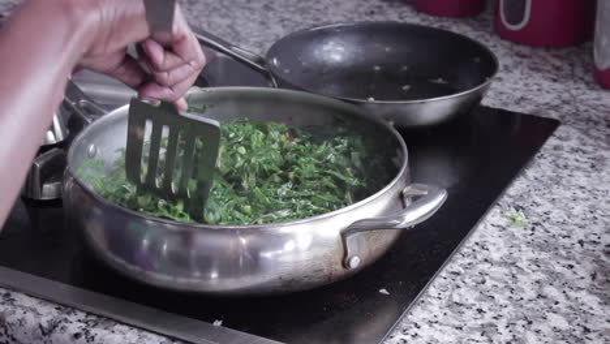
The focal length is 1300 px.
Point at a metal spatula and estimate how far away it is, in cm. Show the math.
Position in the image: (172, 155)
Opposite edges: (133, 99), (205, 202)
Span in pixels = √((205 - 133)² + (202 - 99)²) = 126 px
Real span ≈ 11.0 cm
Depth = focal length × real span / span in pixels = 1300 × 11.0 / 126 = 113.5 cm
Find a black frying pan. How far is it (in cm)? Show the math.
Position in the image: (378, 67)
Opposite edges: (198, 38), (490, 80)
Span in pixels = √((490 - 198)² + (80 - 38)²) = 295 px
Real span ≈ 35.2 cm
Depth = focal length × real span / span in pixels = 1300 × 35.2 / 295 = 155.1 cm
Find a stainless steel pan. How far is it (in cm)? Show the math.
Position in the image: (246, 244)
Opposite edges: (67, 215), (442, 202)
Span in pixels = √((442 - 67)² + (215 - 202)²) = 375 px
Real span ≈ 31.8 cm
Depth = focal length × real span / span in pixels = 1300 × 31.8 / 375 = 110.2 cm
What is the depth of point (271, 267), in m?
1.083
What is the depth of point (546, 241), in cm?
122.6
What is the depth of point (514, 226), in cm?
125.3
